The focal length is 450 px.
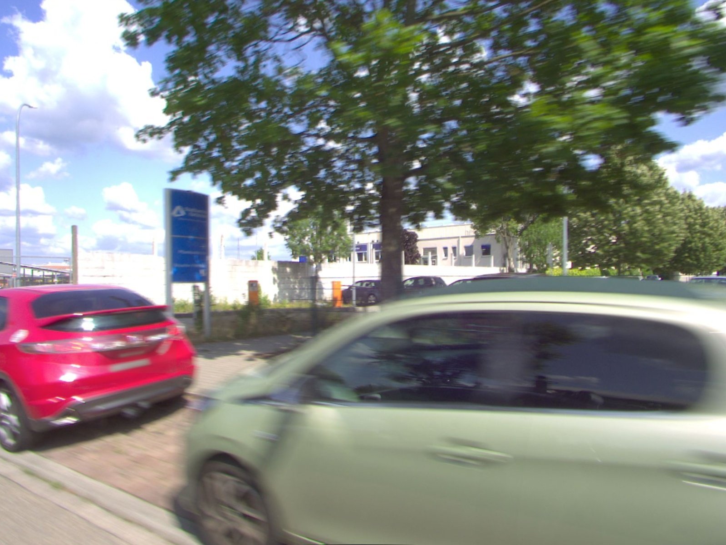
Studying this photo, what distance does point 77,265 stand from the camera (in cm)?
1758

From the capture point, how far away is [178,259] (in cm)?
973

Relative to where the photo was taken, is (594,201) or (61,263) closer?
(594,201)

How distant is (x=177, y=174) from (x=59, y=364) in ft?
15.7

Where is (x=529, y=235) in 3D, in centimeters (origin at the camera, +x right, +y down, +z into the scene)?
(1504, -320, 4049)

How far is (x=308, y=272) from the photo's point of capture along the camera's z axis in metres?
26.7

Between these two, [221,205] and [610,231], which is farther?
[610,231]

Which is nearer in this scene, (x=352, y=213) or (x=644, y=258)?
(x=352, y=213)

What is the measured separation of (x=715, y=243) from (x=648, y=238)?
18.4 meters

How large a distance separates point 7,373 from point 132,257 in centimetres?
1681

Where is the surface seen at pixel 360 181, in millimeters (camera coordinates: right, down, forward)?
(-54, -2098, 10808)

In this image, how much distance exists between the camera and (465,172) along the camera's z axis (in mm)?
7222

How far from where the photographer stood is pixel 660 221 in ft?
67.0

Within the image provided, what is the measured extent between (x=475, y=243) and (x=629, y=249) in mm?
26816

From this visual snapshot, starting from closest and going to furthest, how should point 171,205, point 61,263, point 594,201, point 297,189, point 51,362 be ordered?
point 51,362, point 594,201, point 171,205, point 297,189, point 61,263

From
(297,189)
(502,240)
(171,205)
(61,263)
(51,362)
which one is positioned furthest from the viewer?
(502,240)

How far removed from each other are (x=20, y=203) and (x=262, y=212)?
42.2 ft

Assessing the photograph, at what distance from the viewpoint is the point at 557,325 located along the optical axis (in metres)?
1.80

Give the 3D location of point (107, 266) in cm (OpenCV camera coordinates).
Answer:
(-1066, -24, 1841)

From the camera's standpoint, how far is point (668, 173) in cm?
2226

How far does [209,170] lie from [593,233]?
785 inches

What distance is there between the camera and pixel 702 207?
1282 inches

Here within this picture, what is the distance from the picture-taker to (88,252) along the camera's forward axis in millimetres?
17909
